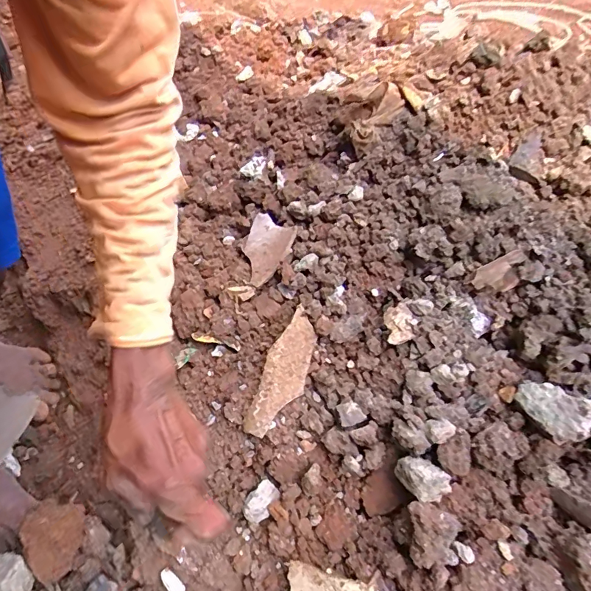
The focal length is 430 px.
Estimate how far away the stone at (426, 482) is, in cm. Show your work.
Endpoints: (398, 459), (448, 494)
Real span: about 5.1 cm
Span in the image = sqrt((448 - 398)^2 + (494 - 459)^2) = 61 px
Depth = focal length * real span / span in the image = 430 * 5.1 / 61 = 36.0 cm
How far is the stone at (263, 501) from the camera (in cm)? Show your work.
Endpoints: (276, 487), (245, 519)
Real span: about 4.4 cm
Span in the image = sqrt((276 - 245)^2 + (519 - 487)^2) = 45 px
Depth = focal length * real span / span in the image = 430 * 4.4 / 45 = 42.0 cm
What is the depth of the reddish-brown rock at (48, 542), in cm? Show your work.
Endpoints: (47, 499), (47, 585)
Real span: about 9.8 cm
Span in the image = 585 - 499 = 86 px
Depth = focal length * real span / span in the image = 430 * 9.8 / 86 = 49.0 cm
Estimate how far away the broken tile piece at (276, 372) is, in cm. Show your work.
Endpoints: (302, 307), (256, 437)
Real span: about 14.1 cm
Span in the image = sqrt((302 - 256)^2 + (437 - 307)^2) = 138 px
Depth = focal length * real span / span in the image = 430 * 14.1 / 138 = 43.9 cm
